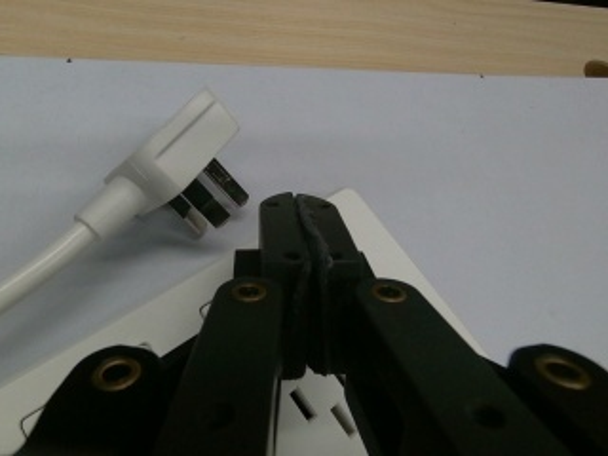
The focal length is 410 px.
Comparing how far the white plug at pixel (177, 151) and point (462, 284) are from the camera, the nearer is the white plug at pixel (177, 151).
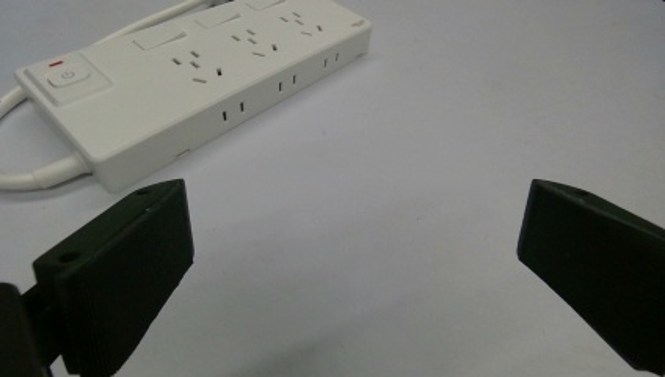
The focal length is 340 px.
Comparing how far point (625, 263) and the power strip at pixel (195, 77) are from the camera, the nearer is point (625, 263).
